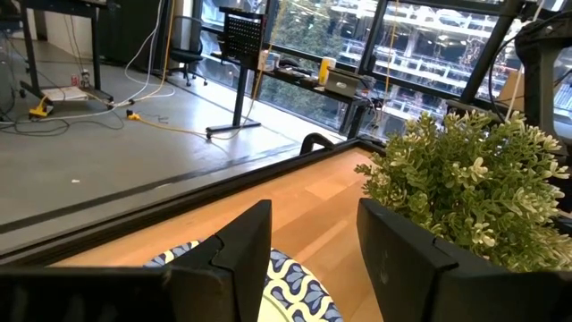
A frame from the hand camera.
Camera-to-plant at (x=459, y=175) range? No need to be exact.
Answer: 23 cm.
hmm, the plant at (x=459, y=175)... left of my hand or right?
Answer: Right.
